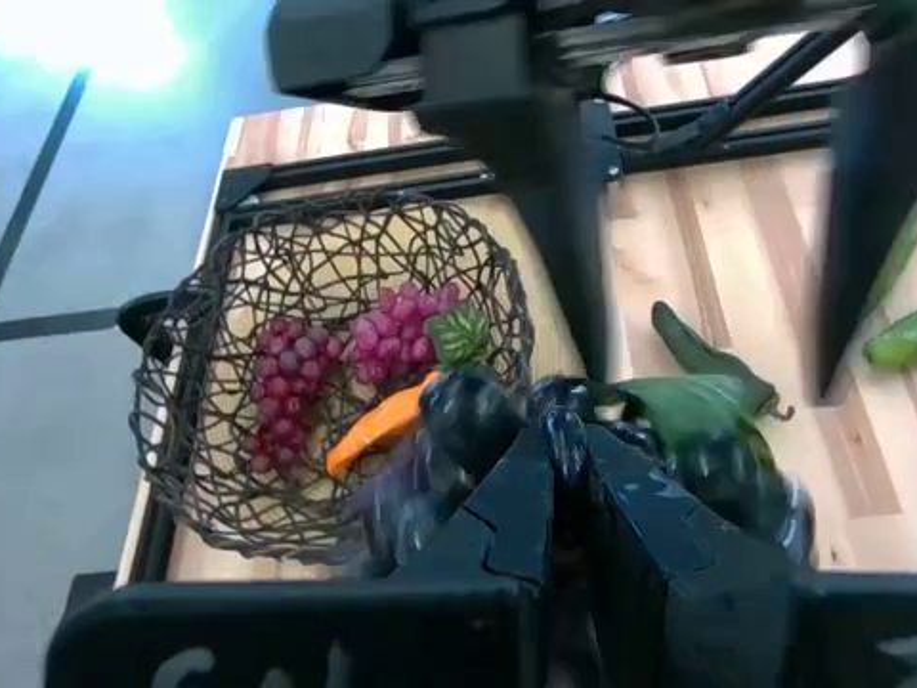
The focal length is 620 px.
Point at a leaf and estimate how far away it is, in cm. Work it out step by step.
Location: (459, 327)
Edge pixels: (435, 346), (488, 325)
Size in the image = sqrt((488 - 435)^2 + (346 - 325)^2) = 57 px
Real size ≈ 4.8 cm
Depth = focal length * real size / size in the image = 620 * 4.8 / 57 = 52.2 cm
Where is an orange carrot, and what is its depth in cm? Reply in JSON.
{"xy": [386, 421], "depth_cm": 49.9}
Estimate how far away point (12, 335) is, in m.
1.789
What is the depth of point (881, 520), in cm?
44.8
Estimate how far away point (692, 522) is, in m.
0.070
